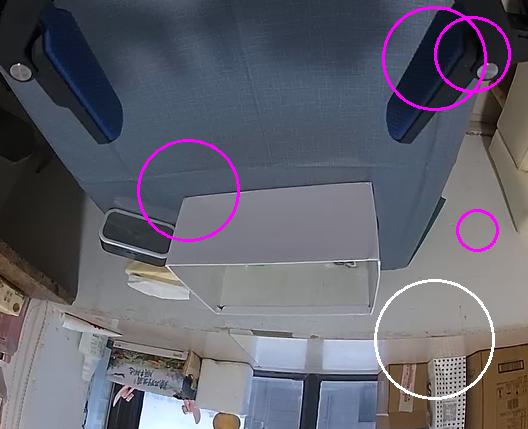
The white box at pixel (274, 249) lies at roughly 15 inches from the camera.
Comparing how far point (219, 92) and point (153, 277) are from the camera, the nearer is point (219, 92).
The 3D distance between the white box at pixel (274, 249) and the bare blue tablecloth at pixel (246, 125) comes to 6 inches.
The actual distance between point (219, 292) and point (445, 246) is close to 21 inches.
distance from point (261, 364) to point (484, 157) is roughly 39 inches
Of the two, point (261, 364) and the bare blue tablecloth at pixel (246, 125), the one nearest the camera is the bare blue tablecloth at pixel (246, 125).
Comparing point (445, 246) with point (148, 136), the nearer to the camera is point (148, 136).
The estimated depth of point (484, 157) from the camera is 33 inches.
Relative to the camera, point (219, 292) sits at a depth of 23 inches.
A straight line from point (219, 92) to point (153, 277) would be 15 inches long.
